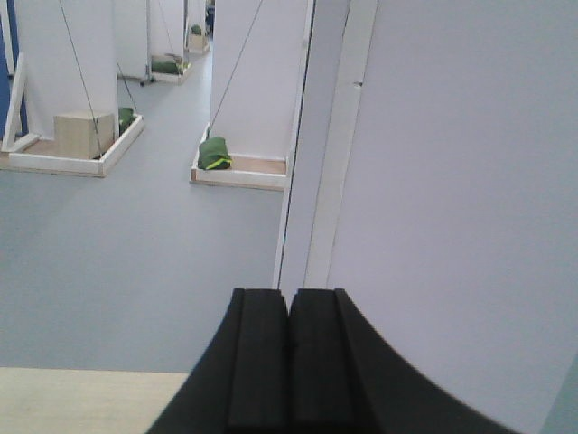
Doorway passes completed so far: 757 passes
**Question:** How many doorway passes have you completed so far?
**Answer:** 757 passes

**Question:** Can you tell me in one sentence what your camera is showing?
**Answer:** I see a grey floor running between white partition walls, with low wooden frames, green bundles and a tan box further back.

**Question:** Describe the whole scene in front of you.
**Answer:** A plain white panel fills the right side, and beside it an opening leads onto a smooth grey floor. Beyond it are more white partitions with low wooden frames at their bases, holding green bundles and a tan box. A dark gripper shape pokes up from the bottom edge, next to a pale strip of flooring.

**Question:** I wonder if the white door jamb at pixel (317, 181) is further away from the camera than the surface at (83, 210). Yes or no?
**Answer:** no

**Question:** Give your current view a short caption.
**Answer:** A view past a white panel toward partitions set up on a grey floor.

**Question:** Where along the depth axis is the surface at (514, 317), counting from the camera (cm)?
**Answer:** approx. 61 centimeters

